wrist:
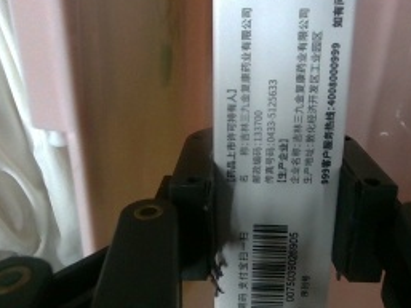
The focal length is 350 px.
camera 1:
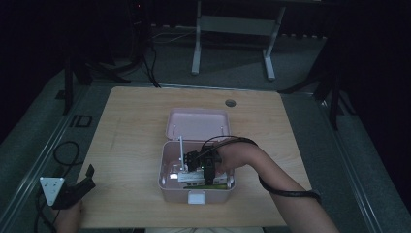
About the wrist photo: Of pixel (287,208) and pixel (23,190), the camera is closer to pixel (287,208).
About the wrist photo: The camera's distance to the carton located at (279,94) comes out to 7.7 centimeters.
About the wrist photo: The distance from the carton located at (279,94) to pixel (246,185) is 2.3 centimeters.
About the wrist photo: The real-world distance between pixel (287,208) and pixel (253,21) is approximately 4.5 centimeters.
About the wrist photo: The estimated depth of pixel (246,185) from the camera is 8.5 centimeters.
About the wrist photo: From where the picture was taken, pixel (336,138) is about 7.9 centimeters away.
